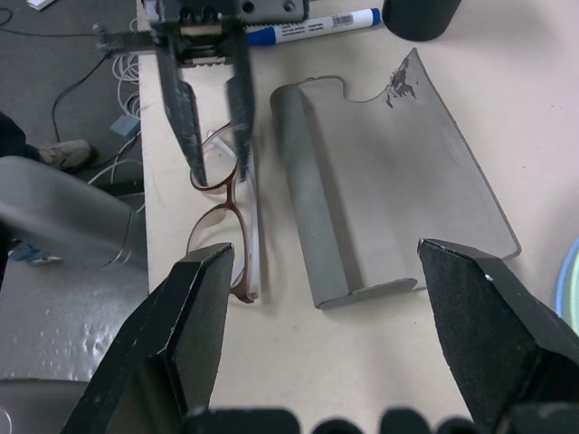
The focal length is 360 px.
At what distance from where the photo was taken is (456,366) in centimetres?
8.2

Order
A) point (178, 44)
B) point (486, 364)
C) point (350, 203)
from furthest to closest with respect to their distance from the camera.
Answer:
point (350, 203)
point (178, 44)
point (486, 364)

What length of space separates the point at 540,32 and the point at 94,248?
487 mm

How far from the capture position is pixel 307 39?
11.06 inches

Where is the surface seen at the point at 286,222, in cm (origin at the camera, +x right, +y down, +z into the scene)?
(0.1, 0.4, 21.5)

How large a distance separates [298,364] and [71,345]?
0.830 m

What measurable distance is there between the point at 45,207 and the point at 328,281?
316 mm

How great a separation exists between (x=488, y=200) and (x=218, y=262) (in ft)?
0.595

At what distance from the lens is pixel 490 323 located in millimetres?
69

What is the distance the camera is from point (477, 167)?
215mm

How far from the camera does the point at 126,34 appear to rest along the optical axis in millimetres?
165

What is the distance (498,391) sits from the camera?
6.8 cm

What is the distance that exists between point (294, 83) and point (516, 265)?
0.628 ft

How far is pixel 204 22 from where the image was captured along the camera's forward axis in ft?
0.521

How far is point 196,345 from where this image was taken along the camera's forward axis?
0.231ft

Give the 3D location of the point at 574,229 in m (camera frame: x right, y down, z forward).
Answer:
(0.181, 0.008, 0.220)

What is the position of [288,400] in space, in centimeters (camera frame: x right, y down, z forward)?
(0.2, 9.2, 17.7)

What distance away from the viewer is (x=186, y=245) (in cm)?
21.3

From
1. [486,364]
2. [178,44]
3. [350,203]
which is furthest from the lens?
[350,203]

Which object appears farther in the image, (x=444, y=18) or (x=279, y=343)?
(x=444, y=18)

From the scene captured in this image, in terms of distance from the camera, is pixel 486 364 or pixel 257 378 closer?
pixel 486 364

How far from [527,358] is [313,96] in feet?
0.750

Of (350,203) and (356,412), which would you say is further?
(350,203)
